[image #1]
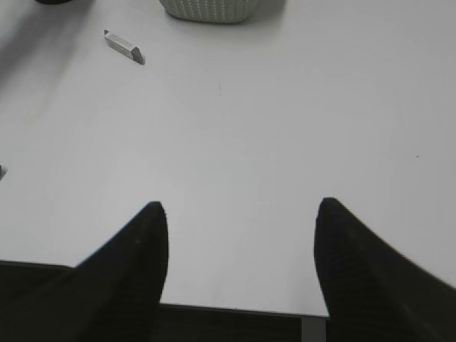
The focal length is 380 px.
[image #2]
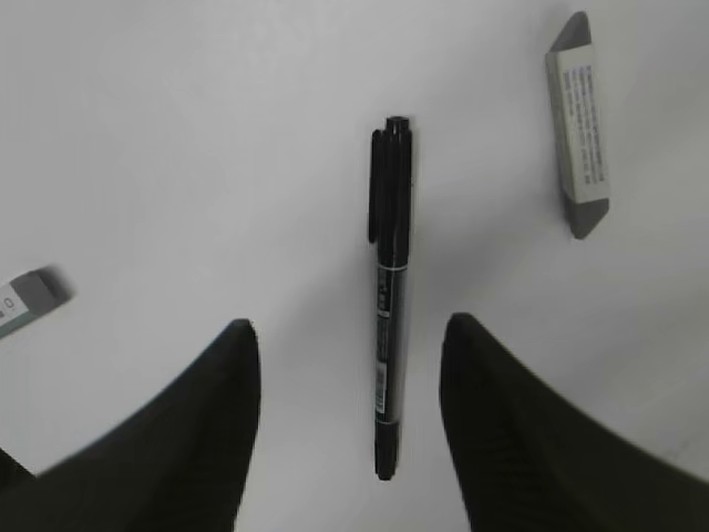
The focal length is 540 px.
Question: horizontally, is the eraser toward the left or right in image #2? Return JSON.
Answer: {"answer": "right"}

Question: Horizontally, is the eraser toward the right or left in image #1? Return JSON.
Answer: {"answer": "left"}

